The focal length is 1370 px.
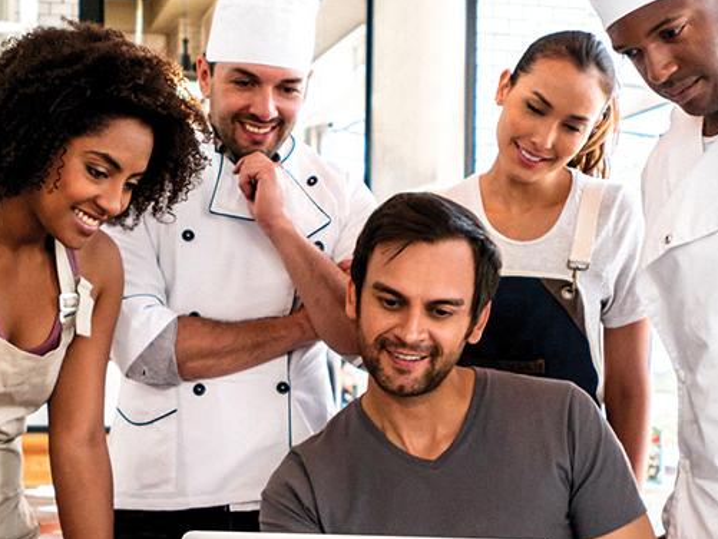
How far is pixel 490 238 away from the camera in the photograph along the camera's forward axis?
1.94 meters

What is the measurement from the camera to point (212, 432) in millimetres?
2164

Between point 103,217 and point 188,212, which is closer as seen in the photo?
point 103,217

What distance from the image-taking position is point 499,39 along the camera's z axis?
19.0 feet

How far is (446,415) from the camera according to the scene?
186 cm

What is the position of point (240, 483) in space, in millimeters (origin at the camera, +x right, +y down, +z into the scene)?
(-189, 341, 2172)

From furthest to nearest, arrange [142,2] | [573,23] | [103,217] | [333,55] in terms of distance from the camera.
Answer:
[142,2] > [333,55] > [573,23] > [103,217]

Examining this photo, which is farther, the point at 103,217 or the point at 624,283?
the point at 624,283

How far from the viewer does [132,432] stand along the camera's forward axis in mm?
2186

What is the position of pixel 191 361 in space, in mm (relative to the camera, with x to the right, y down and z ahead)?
(-261, 144, 2120)

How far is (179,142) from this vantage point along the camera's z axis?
2006 mm

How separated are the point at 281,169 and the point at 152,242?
0.25 metres

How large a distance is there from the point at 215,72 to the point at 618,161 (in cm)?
537

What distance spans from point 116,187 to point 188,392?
0.46 meters

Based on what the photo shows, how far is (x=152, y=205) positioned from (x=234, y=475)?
1.47 feet

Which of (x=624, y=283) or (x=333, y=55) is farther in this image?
(x=333, y=55)

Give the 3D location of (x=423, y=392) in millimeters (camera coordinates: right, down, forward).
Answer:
(84, 163, 1835)

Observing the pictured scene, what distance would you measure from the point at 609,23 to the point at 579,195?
45cm

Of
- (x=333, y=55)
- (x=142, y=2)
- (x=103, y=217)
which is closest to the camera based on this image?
(x=103, y=217)

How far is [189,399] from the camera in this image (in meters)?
2.17

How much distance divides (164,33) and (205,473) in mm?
11913

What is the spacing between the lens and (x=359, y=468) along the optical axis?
6.02 ft

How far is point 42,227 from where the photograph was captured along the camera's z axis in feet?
6.26
